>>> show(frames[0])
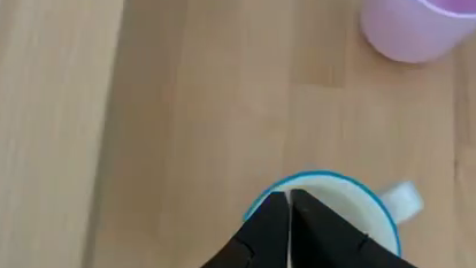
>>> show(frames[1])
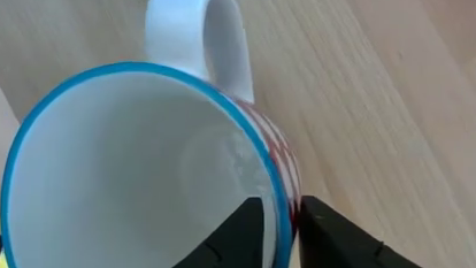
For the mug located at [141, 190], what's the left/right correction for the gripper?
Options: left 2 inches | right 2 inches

left 2 inches

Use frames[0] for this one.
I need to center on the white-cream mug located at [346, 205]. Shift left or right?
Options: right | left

right

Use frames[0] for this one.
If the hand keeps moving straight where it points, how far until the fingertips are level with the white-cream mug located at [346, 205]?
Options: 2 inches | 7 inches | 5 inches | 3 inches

3 inches

